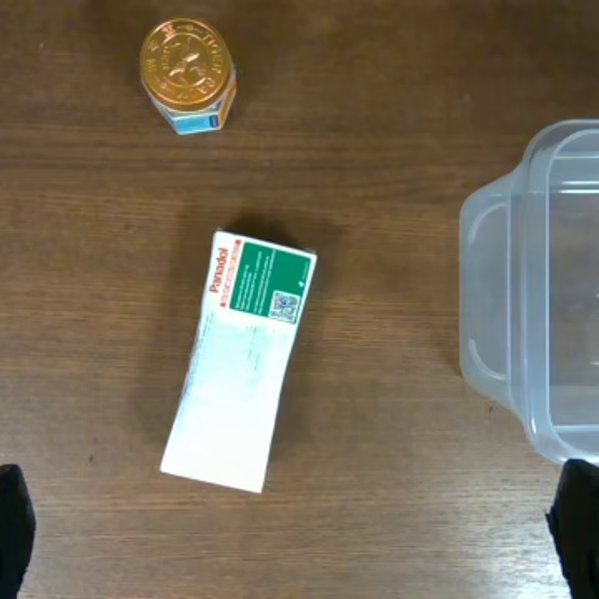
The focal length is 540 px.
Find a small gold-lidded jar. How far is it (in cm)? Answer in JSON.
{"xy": [187, 64], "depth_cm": 23.6}
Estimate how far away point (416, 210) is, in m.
0.299
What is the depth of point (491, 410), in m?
0.304
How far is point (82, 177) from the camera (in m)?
0.284
